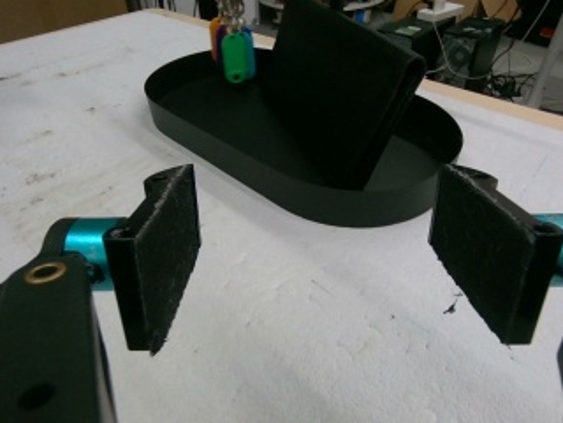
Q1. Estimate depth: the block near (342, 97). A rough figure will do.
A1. 27 centimeters.

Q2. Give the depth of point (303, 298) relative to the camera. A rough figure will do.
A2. 20 centimeters.

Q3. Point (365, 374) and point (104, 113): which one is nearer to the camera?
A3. Point (365, 374).

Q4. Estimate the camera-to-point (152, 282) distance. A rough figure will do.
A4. 8 centimeters.

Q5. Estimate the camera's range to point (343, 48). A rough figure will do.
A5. 27 centimeters.

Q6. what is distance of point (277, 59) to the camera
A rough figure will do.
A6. 36 centimeters.

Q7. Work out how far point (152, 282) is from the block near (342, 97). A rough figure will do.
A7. 22 centimeters.

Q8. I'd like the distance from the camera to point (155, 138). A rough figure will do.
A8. 34 centimeters.

